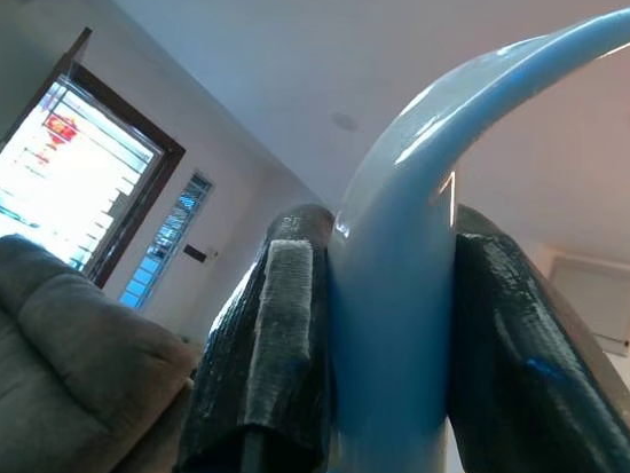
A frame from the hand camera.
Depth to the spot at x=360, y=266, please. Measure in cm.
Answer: 6.7
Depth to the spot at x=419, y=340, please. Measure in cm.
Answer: 6.9
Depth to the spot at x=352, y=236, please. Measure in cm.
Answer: 6.8
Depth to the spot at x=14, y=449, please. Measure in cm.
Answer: 86.1
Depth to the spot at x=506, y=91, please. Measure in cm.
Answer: 6.1
